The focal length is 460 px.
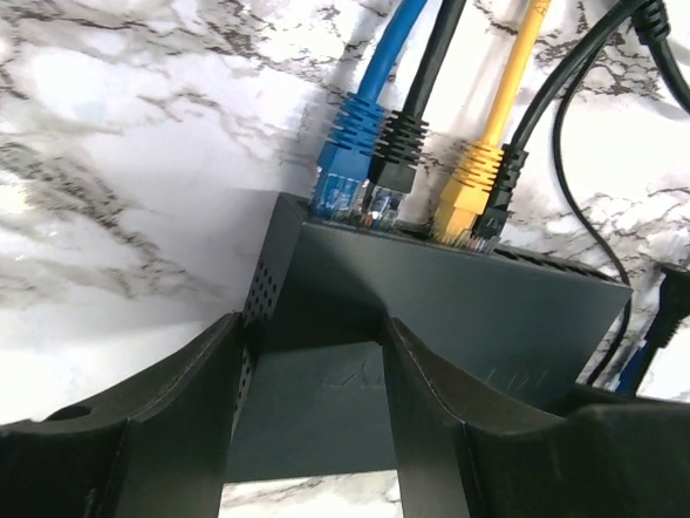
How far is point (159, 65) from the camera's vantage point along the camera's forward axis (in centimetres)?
11.5

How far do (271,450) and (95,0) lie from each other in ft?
0.45

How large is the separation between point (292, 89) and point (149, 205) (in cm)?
5.2

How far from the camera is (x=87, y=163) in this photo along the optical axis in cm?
11.9

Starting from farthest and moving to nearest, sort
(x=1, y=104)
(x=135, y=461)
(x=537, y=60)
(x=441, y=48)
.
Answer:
(x=537, y=60), (x=441, y=48), (x=1, y=104), (x=135, y=461)

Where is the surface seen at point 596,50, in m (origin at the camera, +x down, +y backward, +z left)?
(-0.074, -0.164, -0.089)

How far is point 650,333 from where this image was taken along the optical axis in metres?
0.24

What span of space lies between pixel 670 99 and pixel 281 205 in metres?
0.17

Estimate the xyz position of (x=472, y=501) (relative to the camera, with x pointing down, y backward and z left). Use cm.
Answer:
(3.5, -6.5, -1.8)

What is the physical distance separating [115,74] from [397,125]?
0.07 metres

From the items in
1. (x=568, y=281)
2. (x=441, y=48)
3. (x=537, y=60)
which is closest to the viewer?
(x=441, y=48)

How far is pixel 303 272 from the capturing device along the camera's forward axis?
130 mm

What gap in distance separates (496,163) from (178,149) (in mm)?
99

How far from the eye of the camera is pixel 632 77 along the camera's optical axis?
6.95 inches

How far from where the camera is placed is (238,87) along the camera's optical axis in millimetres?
125

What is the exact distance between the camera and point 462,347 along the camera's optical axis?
17.1cm

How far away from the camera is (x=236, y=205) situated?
139 mm

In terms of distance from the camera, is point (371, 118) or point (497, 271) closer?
point (371, 118)

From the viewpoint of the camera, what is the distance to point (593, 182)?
195mm

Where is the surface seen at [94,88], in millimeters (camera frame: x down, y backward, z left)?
(-42, -112, 62)

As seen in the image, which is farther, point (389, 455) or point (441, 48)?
point (389, 455)

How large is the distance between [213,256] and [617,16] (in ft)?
0.47

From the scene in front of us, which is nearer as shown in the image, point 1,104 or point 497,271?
point 1,104
